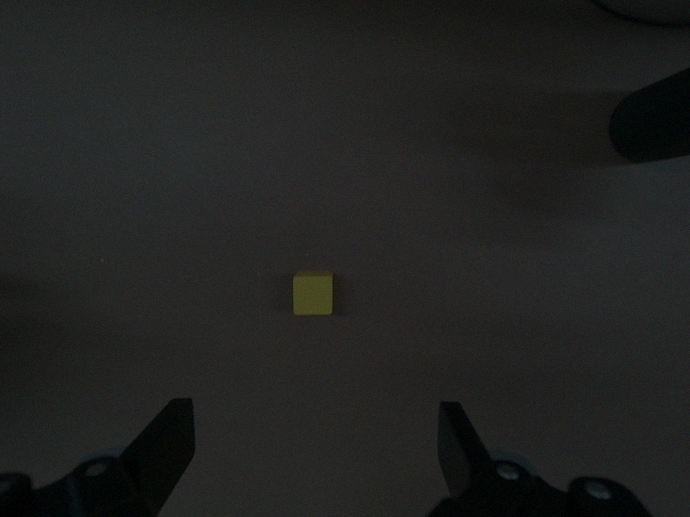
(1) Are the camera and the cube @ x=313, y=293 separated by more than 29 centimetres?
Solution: yes
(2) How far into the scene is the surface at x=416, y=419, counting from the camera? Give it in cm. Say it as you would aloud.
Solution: sixty centimetres
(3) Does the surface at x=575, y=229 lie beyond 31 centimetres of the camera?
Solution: yes
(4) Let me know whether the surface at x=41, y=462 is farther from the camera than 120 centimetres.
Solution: no
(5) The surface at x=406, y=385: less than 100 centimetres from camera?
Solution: yes
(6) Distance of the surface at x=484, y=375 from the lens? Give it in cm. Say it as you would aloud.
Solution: sixty centimetres
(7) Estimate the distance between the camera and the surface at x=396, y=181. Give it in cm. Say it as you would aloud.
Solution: fifty-six centimetres
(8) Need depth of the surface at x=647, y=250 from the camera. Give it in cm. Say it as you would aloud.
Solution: fifty-seven centimetres
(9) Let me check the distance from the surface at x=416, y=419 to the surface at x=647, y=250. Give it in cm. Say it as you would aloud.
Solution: forty centimetres
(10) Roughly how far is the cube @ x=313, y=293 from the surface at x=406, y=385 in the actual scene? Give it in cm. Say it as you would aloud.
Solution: twenty centimetres
